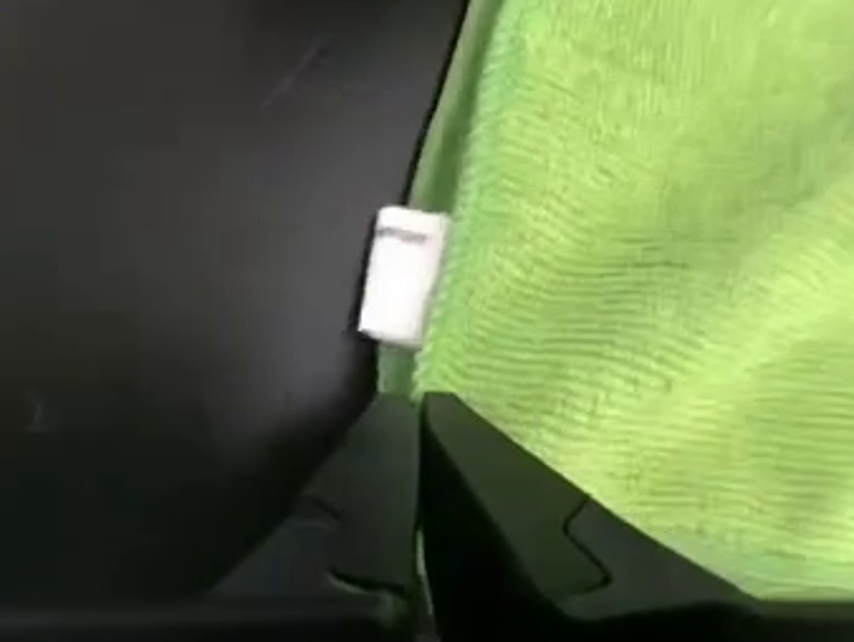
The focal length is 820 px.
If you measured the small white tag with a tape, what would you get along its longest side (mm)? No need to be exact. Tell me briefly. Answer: Around 21 mm long.
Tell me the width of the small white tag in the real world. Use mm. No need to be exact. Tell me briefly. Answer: Close to 11 mm.
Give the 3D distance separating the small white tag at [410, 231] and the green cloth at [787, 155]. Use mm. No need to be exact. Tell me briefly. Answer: Around 71 mm, point to point.
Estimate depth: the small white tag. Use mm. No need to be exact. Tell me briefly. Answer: Roughly 129 mm from the viewpoint.
